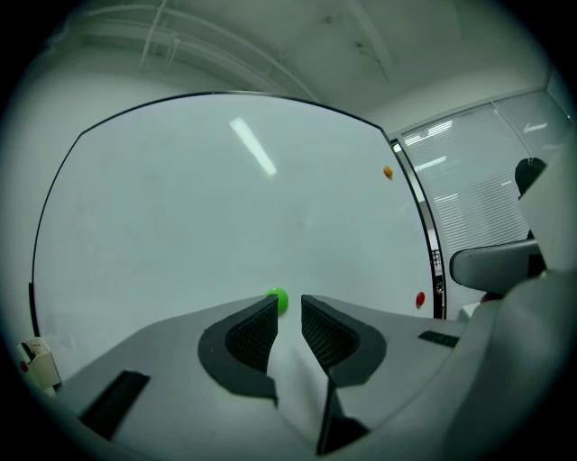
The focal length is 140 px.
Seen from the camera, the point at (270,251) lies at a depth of 171 mm.
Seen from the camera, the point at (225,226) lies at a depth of 165 mm.
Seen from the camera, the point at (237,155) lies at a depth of 198 mm.
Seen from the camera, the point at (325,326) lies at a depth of 70 mm.
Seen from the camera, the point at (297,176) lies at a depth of 215 mm.
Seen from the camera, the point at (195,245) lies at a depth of 148 mm.
